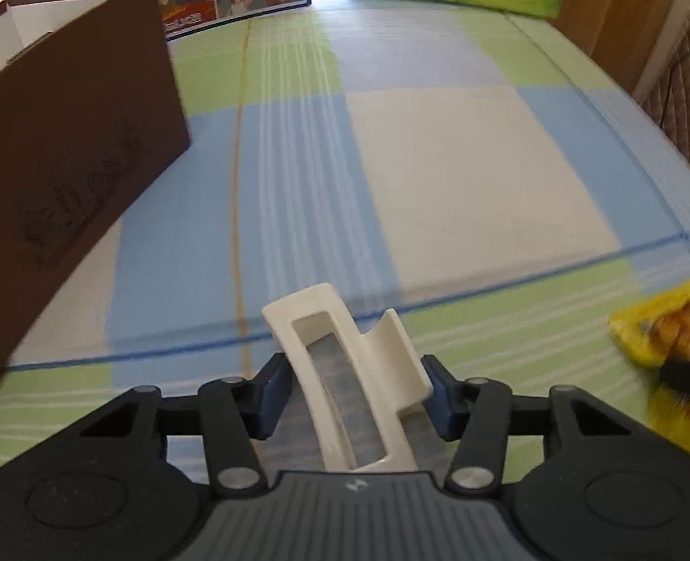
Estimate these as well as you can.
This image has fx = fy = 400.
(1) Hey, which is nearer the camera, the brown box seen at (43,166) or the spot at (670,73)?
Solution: brown box seen at (43,166)
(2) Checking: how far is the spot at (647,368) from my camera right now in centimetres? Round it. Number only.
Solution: 17
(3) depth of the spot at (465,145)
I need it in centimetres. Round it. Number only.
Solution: 24
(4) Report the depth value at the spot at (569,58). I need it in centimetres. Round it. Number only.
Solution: 33
